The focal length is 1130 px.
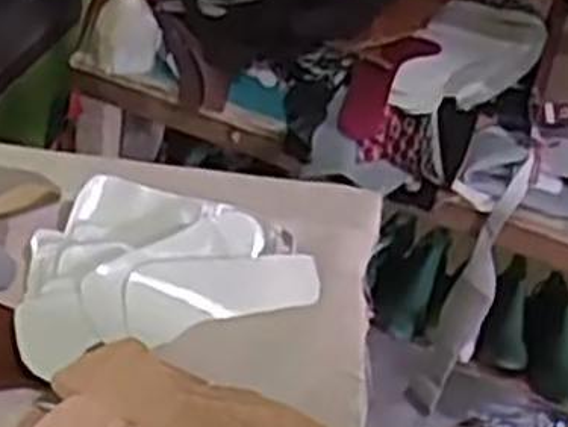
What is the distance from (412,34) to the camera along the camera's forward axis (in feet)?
4.37

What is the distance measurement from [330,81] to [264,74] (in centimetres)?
9.2

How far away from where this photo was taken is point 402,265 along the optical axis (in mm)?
1662

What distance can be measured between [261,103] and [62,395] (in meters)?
0.58

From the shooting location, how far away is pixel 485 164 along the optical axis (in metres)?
1.24

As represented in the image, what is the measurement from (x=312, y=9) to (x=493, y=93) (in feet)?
0.73

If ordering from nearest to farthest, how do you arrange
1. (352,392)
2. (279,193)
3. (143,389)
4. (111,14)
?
1. (143,389)
2. (352,392)
3. (279,193)
4. (111,14)

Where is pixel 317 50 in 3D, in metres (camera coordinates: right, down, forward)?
(0.037, -0.182, 1.288)

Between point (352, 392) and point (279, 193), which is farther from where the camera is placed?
point (279, 193)

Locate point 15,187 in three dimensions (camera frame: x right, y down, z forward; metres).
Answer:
(-0.227, -0.023, 0.945)

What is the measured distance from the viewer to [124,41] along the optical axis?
1284mm

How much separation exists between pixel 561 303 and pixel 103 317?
2.891ft

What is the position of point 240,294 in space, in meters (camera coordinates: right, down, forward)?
(-0.036, 0.066, 0.914)

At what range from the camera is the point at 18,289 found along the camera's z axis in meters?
0.88

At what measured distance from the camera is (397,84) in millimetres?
1237

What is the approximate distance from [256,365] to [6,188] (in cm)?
26.1

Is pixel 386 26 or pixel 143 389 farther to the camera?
pixel 386 26

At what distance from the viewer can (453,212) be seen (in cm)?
126.3

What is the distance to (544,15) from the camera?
1.36 metres

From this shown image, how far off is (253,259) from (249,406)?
0.539ft

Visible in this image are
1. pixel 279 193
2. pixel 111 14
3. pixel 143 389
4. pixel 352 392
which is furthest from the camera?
pixel 111 14

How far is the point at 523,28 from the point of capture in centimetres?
134.2

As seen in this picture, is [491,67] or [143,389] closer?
[143,389]
